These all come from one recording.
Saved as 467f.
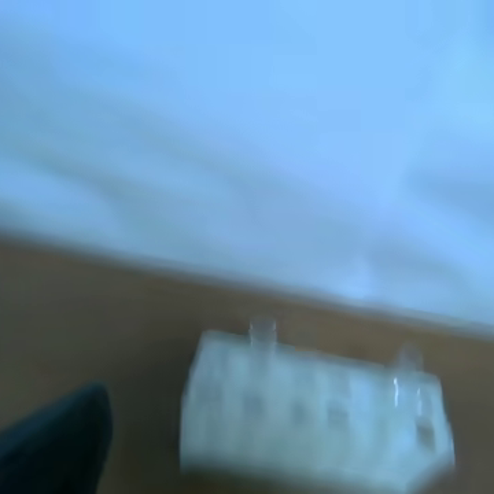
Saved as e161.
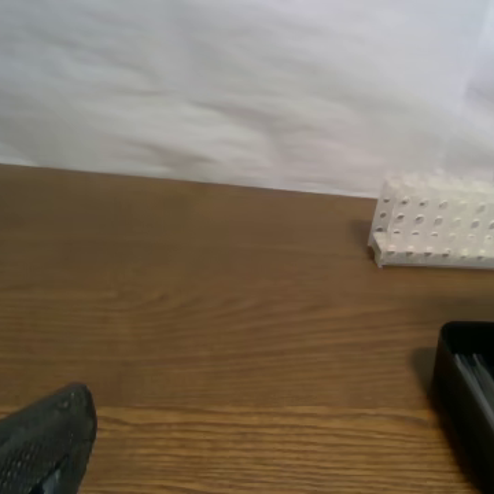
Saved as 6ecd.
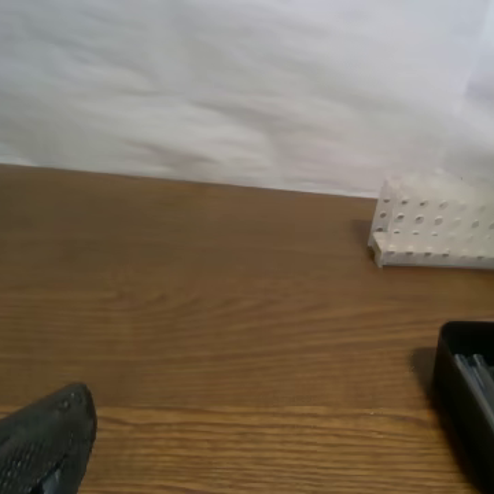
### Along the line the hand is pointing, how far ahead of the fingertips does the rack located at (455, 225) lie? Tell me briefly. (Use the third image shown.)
About 387mm.

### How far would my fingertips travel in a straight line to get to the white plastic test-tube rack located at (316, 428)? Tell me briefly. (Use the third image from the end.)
222mm from the fingertips.

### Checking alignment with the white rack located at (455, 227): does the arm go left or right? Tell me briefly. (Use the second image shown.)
Right.

